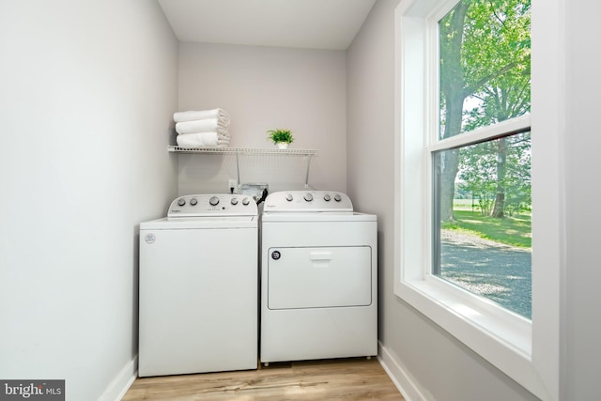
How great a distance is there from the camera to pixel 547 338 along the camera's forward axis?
773 mm

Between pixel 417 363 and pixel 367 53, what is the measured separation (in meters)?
1.94

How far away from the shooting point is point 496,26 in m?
1.14

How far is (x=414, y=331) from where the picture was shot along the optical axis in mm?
1477

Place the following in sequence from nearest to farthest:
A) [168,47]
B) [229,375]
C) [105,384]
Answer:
[105,384], [229,375], [168,47]

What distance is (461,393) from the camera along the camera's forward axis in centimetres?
113

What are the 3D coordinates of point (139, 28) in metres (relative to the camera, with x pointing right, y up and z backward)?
(-0.91, 0.97, -1.68)

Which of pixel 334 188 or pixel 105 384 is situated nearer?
pixel 105 384

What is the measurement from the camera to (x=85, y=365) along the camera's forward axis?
122 cm

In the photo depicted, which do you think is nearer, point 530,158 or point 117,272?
point 530,158

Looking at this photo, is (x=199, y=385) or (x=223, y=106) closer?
(x=199, y=385)

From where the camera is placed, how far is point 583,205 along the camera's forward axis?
2.35 feet

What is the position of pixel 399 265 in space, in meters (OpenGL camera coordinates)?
(0.53, -0.34, -1.59)

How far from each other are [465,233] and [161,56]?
85.0 inches

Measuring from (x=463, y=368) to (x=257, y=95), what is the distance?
229 centimetres

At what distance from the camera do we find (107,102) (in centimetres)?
135

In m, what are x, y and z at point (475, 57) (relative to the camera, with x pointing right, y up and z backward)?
(0.74, 0.60, -1.26)

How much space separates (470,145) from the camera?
126cm

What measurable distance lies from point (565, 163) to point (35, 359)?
5.37ft

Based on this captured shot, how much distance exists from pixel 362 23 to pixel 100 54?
1735 mm

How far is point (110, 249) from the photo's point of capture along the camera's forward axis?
4.60ft

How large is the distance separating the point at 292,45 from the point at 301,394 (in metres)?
2.51

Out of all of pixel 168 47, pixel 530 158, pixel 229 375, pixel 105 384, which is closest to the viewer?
pixel 530 158
